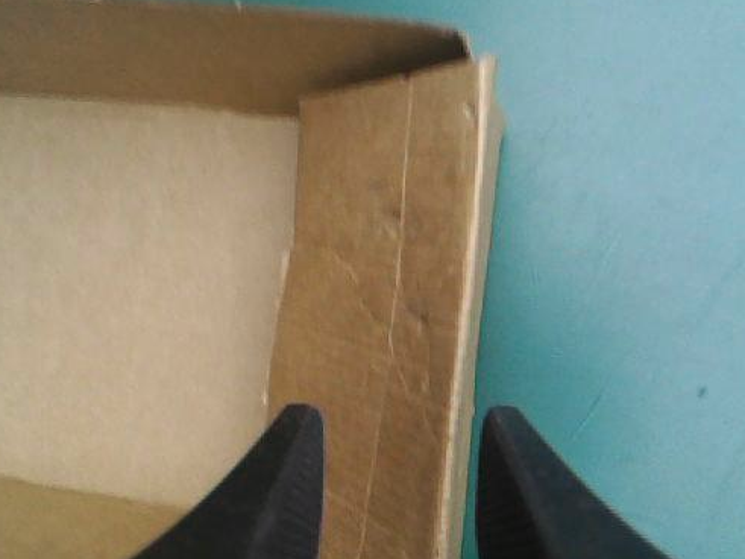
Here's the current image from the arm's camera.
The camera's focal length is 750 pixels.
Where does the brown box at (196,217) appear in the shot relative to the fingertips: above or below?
above

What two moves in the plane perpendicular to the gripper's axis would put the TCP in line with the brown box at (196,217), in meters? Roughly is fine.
left by 0.09 meters and down by 0.02 meters

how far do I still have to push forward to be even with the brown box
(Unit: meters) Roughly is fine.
0.20 meters

